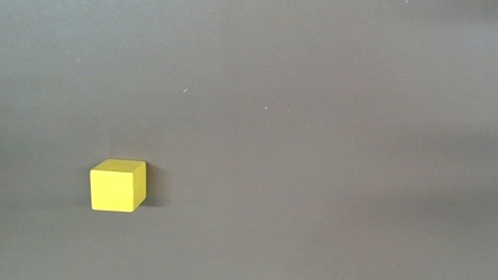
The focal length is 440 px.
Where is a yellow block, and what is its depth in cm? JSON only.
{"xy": [118, 182], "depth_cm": 50.3}
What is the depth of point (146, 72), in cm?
52.1
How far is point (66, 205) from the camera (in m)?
0.559
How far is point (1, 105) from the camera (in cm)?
52.5
